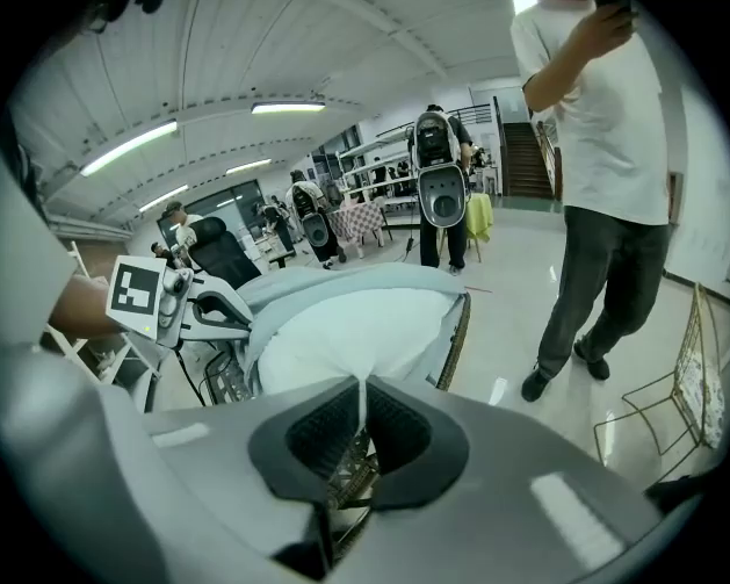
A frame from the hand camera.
Weighing the spot at (384,257) against the spot at (244,338) for camera distance, the nearer is the spot at (244,338).
Taking depth into account, the spot at (459,229) and the spot at (417,143) are 0.78 meters apart.
From the viewpoint of this photo, the spot at (526,278) is 1.33 meters away.
The depth of the spot at (417,143) is 1.03 meters.
For the spot at (445,224) versus the spot at (348,223), the deeper object is the spot at (348,223).
